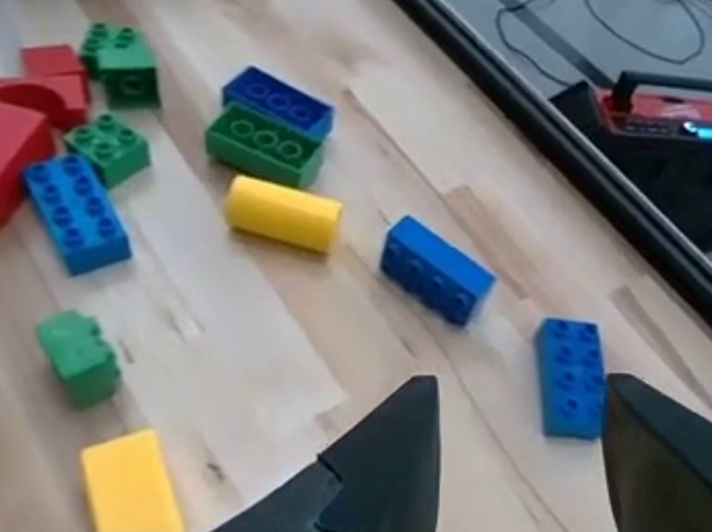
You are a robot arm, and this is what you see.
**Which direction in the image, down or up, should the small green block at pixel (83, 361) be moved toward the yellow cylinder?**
up

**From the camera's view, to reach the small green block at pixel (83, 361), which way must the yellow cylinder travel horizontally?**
left

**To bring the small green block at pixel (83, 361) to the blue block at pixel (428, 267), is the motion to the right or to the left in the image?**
right

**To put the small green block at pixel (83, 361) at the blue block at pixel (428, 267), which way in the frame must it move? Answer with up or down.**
up

